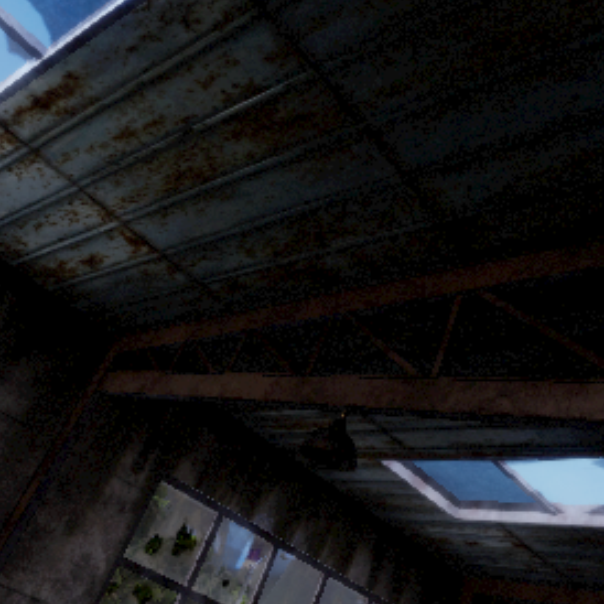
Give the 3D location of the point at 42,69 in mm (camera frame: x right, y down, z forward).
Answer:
(-1747, -1613, 4791)

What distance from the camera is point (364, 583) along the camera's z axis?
11123 millimetres

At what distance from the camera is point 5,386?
25.1 ft

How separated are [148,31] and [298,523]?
771cm

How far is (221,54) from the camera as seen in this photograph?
4199 millimetres

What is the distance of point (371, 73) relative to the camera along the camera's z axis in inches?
156

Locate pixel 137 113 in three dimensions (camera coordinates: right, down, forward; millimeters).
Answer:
(-1136, -1353, 4928)

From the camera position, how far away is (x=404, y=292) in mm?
5535

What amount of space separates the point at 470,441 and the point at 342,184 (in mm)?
4168

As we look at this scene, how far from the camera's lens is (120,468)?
8.49 meters

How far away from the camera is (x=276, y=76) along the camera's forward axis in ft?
13.8

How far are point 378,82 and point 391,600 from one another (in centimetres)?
958

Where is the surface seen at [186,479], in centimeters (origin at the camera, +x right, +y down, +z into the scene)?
(-138, 211, 907)

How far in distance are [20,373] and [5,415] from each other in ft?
1.44

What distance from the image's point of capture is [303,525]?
10330mm

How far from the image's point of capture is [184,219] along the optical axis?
5.90 metres
